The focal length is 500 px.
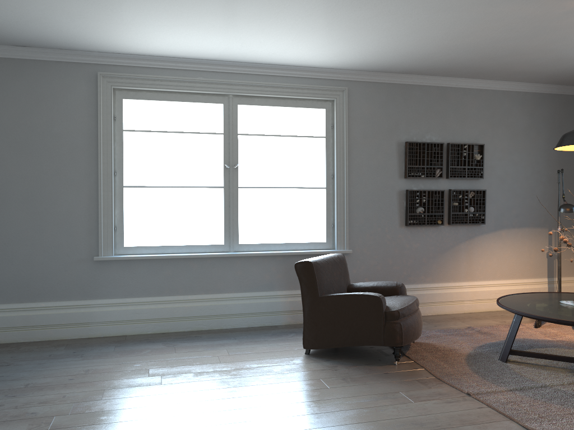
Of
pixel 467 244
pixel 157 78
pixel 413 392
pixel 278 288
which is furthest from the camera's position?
pixel 467 244

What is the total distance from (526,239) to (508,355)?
8.70 ft

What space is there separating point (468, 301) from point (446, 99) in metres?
2.38

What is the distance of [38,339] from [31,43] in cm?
272

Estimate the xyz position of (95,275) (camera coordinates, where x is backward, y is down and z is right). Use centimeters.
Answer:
(-482, 62, -186)

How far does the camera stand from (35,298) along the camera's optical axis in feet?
15.4

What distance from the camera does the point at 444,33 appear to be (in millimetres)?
4316

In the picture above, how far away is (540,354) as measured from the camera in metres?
3.80

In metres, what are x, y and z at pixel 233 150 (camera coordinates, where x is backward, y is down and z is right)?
(-5.20, -0.64, -0.56)

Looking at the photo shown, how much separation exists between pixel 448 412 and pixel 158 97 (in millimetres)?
3855

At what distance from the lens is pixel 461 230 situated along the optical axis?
5.86 meters

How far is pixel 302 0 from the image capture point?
3612mm

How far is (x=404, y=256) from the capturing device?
5666 mm

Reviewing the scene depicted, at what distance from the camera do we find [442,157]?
572cm

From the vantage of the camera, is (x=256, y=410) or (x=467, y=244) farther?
(x=467, y=244)

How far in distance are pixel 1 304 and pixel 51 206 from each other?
1009 millimetres

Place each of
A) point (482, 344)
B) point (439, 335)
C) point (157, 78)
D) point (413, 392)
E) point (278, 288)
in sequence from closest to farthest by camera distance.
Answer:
point (413, 392) < point (482, 344) < point (439, 335) < point (157, 78) < point (278, 288)

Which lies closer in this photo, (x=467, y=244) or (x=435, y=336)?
(x=435, y=336)

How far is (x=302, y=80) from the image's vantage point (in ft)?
17.6

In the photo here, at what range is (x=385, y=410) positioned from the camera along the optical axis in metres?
3.00

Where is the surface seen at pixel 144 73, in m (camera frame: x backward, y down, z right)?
(-4.94, -1.38, -1.42)

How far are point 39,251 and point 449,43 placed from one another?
429cm

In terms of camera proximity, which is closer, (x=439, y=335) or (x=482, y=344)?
(x=482, y=344)
